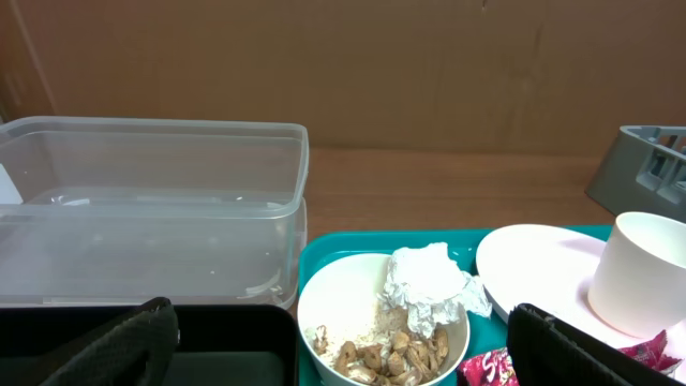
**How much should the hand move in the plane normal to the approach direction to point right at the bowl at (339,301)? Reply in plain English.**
The in-plane displacement from the gripper axis to the bowl at (339,301) amounts to 0.2 inches left and 5.3 inches down.

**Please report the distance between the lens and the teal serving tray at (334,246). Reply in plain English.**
The camera is 14.4 inches from the teal serving tray at (334,246).

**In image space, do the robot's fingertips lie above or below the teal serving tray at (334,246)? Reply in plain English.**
The robot's fingertips appear below the teal serving tray at (334,246) in the image.

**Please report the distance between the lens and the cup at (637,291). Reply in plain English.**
The camera is 10.6 inches from the cup at (637,291).

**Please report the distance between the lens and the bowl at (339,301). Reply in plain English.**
The camera is 11.4 inches from the bowl at (339,301).

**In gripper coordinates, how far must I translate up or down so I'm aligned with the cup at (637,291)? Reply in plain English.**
In the gripper's frame, the vertical correction needed to align with the cup at (637,291) is 4.5 inches down.

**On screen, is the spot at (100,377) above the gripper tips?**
No.

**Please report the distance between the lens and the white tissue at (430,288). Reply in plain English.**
The camera is 10.0 inches from the white tissue at (430,288).

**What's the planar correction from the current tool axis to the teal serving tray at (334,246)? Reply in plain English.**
The alignment correction needed for the teal serving tray at (334,246) in the gripper's own frame is 0.4 inches left and 5.4 inches down.

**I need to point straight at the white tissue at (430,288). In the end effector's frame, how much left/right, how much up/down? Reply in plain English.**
Aligning the claw with the white tissue at (430,288) in the gripper's frame takes 2.5 inches right and 4.0 inches down.

